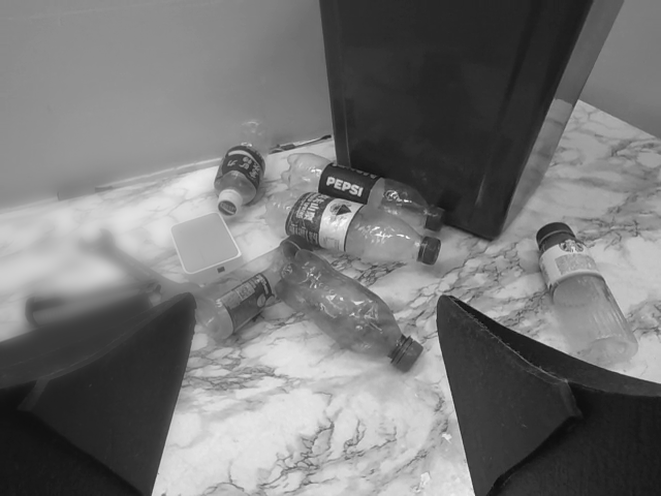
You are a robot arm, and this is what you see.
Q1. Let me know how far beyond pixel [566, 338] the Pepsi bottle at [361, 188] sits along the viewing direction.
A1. roughly 10.9 cm

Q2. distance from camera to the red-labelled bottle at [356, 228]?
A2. roughly 47.6 cm

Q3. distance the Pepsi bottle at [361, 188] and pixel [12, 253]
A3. roughly 47.6 cm

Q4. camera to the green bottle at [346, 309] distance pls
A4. roughly 38.7 cm

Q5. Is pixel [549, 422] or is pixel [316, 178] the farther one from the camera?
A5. pixel [316, 178]

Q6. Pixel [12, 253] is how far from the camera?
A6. roughly 53.6 cm

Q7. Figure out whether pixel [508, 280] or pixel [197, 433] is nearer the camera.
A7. pixel [197, 433]

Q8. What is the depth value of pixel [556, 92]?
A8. roughly 37.3 cm

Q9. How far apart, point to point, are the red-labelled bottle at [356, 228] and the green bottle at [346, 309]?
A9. roughly 12.3 cm

